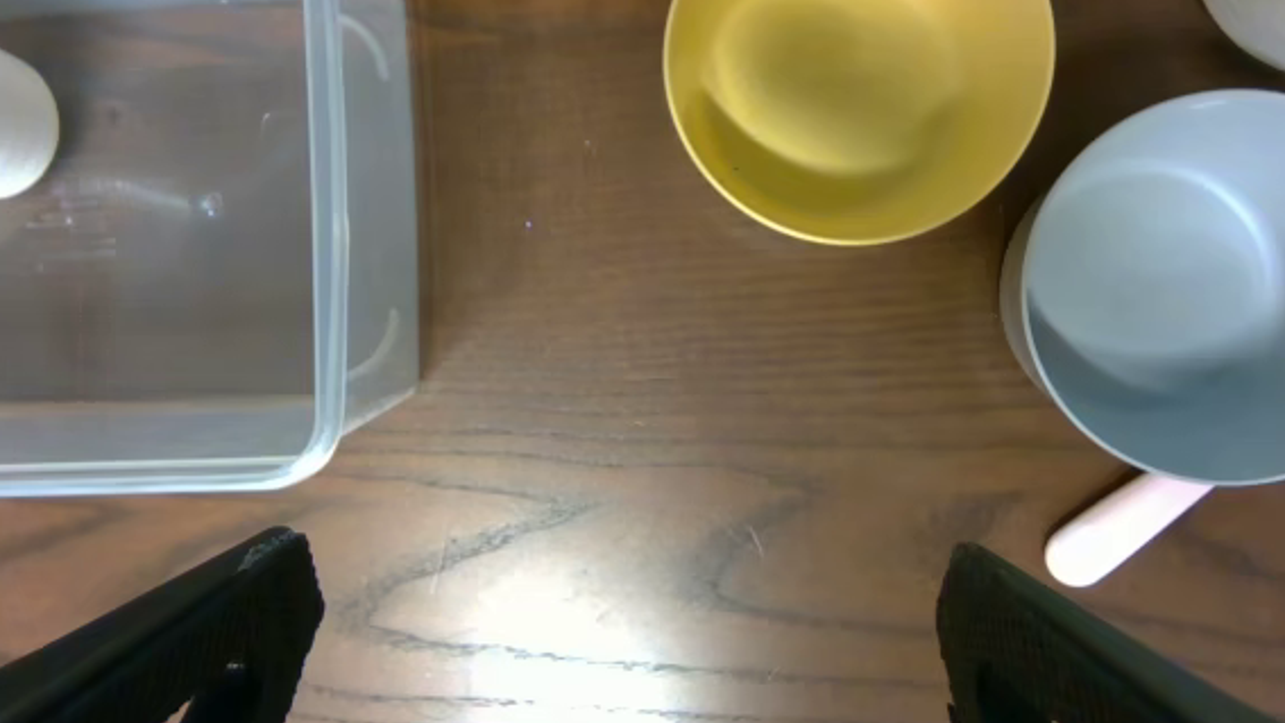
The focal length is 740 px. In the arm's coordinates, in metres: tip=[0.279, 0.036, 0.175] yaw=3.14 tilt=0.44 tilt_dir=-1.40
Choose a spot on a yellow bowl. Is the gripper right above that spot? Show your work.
Yellow bowl: pixel (862, 37)
Going straight down, the gripper lands at: (656, 420)
Gap right in the picture ~ 0.074 m
Gap up in the picture ~ 0.142 m
Picture right, in the arm's axes = (cos(yaw), sin(yaw)) = (cos(3.14), sin(3.14)) = (-1.000, 0.002)
Picture up, in the arm's axes = (-sin(yaw), cos(yaw)) = (-0.002, -1.000)
Move = gap right * picture right + gap up * picture up = 0.074 * (-1.000, 0.002) + 0.142 * (-0.002, -1.000) = (-0.074, -0.142) m
New position = tip + move = (0.279, 0.036) + (-0.074, -0.142) = (0.205, -0.106) m
Distance to move = sqrt((-0.074)**2 + (-0.142)**2) = 0.160 m
Lined up (within 0.02 m)? 0.160 >= 0.02, so no
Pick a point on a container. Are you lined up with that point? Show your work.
Container: pixel (157, 309)
Going straight down, the gripper lands at: (656, 420)
Gap right in the picture ~ -0.201 m
Gap up in the picture ~ 0.041 m
Picture right, in the arm's axes = (cos(yaw), sin(yaw)) = (cos(3.14), sin(3.14)) = (-1.000, 0.002)
Picture up, in the arm's axes = (-sin(yaw), cos(yaw)) = (-0.002, -1.000)
Move = gap right * picture right + gap up * picture up = -0.201 * (-1.000, 0.002) + 0.041 * (-0.002, -1.000) = (0.201, -0.041) m
New position = tip + move = (0.279, 0.036) + (0.201, -0.041) = (0.480, -0.005) m
Distance to move = sqrt(0.201**2 + (-0.041)**2) = 0.205 m
Lined up (within 0.02 m)? 0.205 >= 0.02, so no
